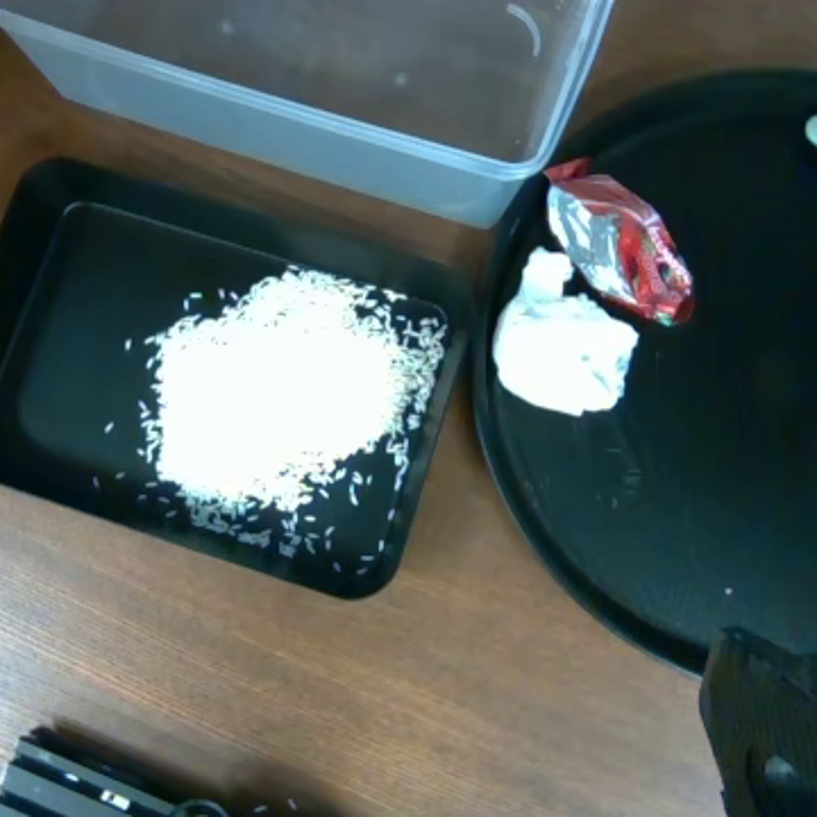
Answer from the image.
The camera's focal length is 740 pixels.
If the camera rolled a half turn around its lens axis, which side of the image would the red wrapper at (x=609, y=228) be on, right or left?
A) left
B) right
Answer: A
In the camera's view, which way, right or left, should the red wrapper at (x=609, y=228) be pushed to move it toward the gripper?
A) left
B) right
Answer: A
